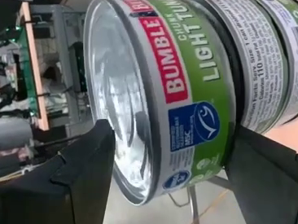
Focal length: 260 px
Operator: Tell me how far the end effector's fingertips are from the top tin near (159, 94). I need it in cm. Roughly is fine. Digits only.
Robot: 3
